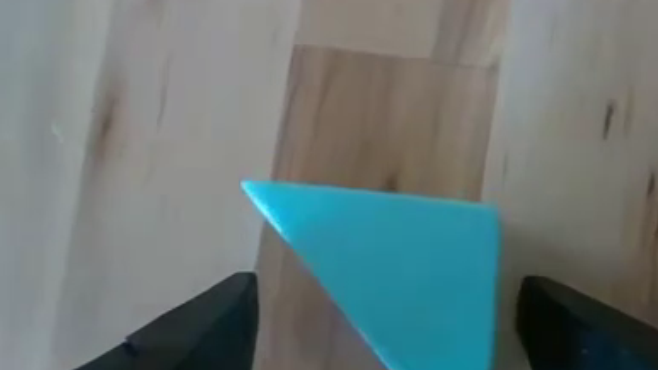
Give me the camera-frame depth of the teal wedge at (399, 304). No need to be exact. The camera is 8 cm from the teal wedge at (399, 304).
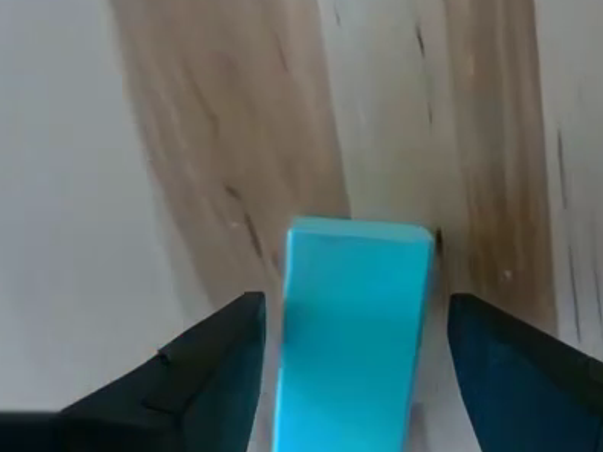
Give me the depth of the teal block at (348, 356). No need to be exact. The camera is 10 cm from the teal block at (348, 356).
